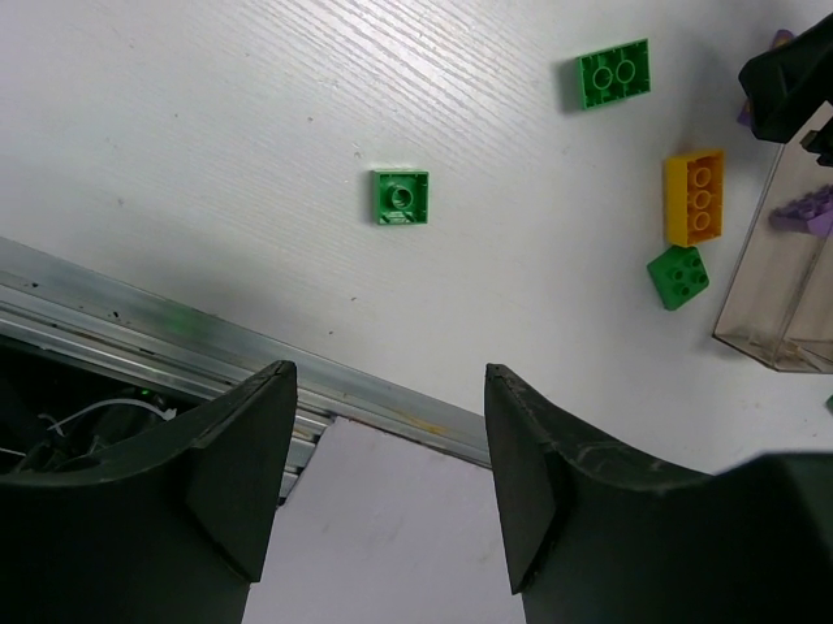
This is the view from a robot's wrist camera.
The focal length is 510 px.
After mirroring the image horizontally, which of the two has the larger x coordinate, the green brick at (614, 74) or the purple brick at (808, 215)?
the green brick
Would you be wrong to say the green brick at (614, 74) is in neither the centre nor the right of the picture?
yes
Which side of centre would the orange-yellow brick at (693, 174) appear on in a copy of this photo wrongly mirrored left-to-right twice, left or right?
right
